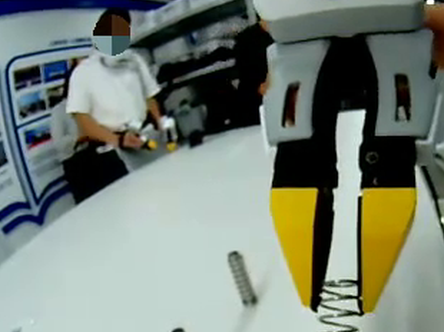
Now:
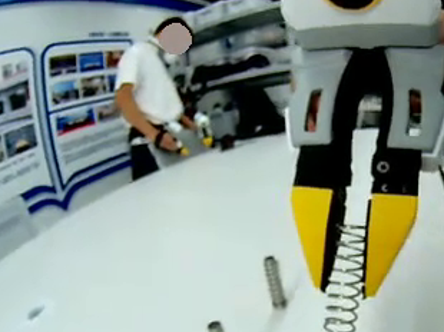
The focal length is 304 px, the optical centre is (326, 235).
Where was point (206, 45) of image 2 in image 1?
[170, 42]
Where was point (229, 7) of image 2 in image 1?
[191, 2]
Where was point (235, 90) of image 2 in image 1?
[201, 85]
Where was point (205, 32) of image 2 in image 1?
[168, 29]
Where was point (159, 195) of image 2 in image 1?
[129, 199]
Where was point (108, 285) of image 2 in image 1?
[81, 296]
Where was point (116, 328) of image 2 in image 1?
out of view
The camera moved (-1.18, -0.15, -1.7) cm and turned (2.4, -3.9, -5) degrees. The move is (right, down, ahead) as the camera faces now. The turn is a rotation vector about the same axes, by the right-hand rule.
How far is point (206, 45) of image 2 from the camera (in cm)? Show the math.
In image 1: (170, 42)
Lens distortion: too large to triangulate
Depth by eye ~ 267.6 cm
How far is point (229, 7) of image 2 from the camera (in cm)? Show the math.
In image 1: (191, 2)
Lens distortion: too large to triangulate
Depth by eye ~ 201.5 cm
